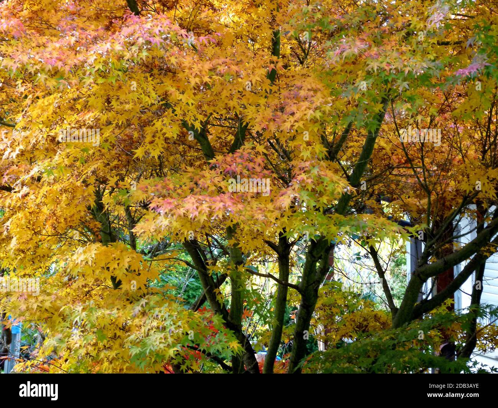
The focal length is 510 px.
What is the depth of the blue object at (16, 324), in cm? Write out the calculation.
Edges: (10, 316), (12, 334)
True size ≈ 37.7 cm
Apparent size = √((12 - 10)² + (334 - 316)²) = 18 px
Distance from the camera = focal length · true size / apparent size = 510 · 37.7 / 18 = 1068.2 cm
